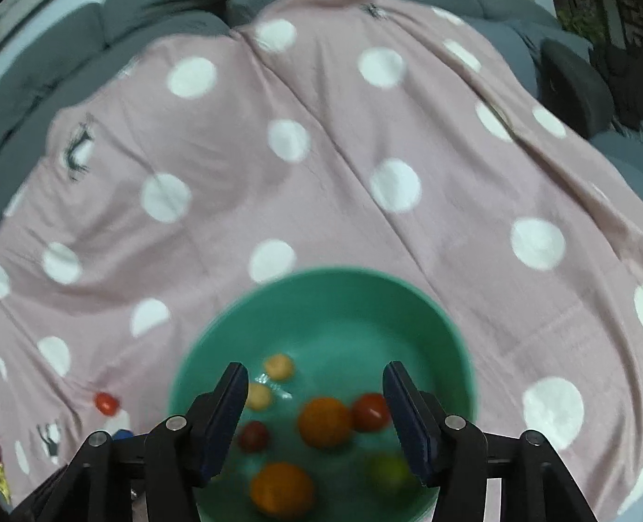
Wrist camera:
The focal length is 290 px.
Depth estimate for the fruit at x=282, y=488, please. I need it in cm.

14.2

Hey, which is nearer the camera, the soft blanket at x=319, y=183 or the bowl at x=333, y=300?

bowl

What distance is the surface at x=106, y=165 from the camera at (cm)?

30.0

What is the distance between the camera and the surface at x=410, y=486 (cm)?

13.4

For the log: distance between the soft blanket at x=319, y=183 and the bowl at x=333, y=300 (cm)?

22.3

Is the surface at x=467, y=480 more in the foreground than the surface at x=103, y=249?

yes

